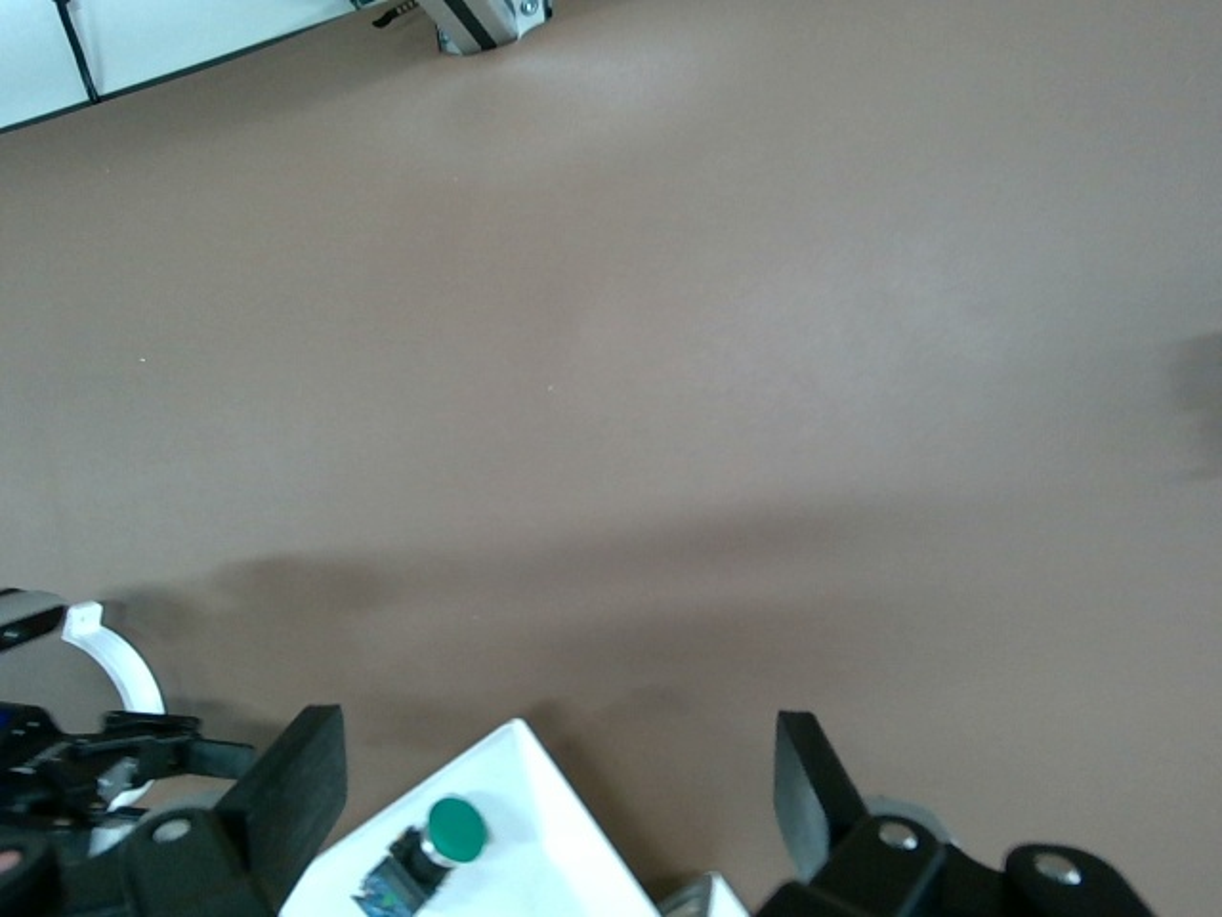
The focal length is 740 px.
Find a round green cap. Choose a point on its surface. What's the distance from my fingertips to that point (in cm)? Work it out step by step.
Where the fingertips would meet: pixel (567, 730), depth ≈ 16.4 cm
Round green cap: pixel (455, 826), depth ≈ 41.7 cm
Forward = object depth − fingertip depth = 41.7 − 16.4 = 25.3 cm
Right of the fingertips ≈ -8.0 cm
Down from the fingertips ≈ 14.7 cm
Distance = √(forward² + right² + down²) = √(25.3² + (-8.0)² + 14.7²) = 30.3 cm
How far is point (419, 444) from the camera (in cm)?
51.4
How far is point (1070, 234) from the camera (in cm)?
42.0
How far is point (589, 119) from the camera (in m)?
0.477
